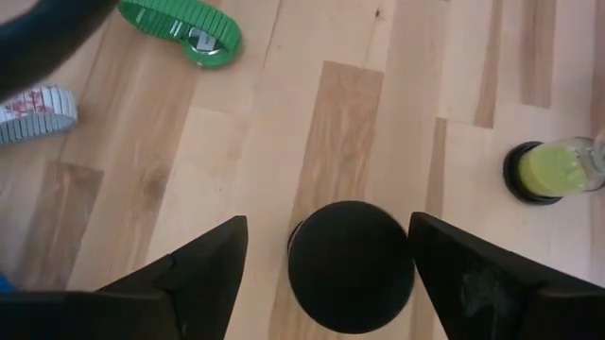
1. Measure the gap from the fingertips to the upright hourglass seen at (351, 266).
roughly 0.6 in
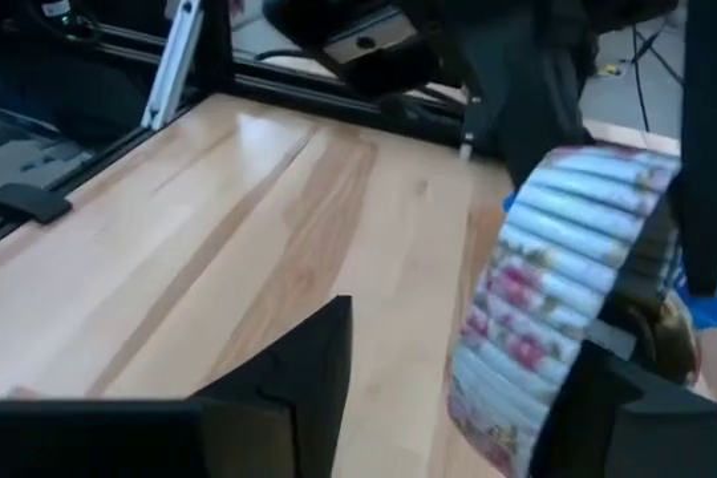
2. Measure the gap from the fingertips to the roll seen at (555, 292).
roughly 1.7 in
